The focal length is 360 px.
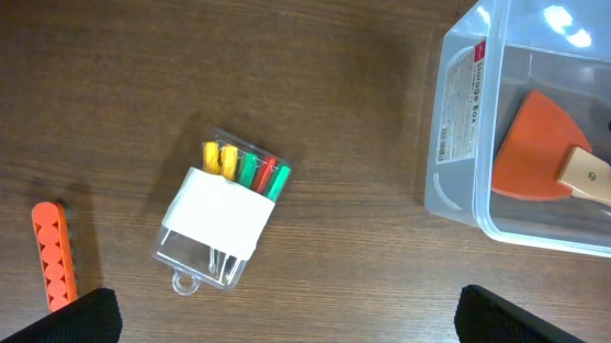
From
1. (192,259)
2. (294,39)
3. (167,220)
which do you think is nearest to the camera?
(167,220)

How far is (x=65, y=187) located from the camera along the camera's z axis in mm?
276

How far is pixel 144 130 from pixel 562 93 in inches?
14.67

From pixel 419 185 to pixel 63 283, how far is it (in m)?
0.293

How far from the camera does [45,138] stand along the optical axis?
276 millimetres

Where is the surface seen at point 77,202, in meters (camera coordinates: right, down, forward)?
(-0.183, 0.025, 0.276)

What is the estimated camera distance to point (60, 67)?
0.922 feet

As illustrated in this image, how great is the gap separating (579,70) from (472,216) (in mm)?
224

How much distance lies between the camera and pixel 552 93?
1.097 feet

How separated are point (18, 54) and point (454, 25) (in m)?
0.356

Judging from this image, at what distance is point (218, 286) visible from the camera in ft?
0.907

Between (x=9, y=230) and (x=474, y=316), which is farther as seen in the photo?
(x=9, y=230)

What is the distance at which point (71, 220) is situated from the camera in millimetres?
275

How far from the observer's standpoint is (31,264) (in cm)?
26.9

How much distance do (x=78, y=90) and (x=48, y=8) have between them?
0.235 ft

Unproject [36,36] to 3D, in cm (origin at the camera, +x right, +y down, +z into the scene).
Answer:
(-21.8, -10.9, 28.0)

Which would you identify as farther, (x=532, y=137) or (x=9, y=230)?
(x=532, y=137)

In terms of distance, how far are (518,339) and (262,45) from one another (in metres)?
0.282

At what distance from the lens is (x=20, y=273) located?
10.54 inches

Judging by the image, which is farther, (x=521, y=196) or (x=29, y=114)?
(x=521, y=196)

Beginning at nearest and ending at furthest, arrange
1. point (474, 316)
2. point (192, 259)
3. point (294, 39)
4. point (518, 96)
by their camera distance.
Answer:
1. point (474, 316)
2. point (192, 259)
3. point (294, 39)
4. point (518, 96)

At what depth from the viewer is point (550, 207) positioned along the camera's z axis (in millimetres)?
328

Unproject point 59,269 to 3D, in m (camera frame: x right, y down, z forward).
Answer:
(-0.181, 0.072, 0.252)
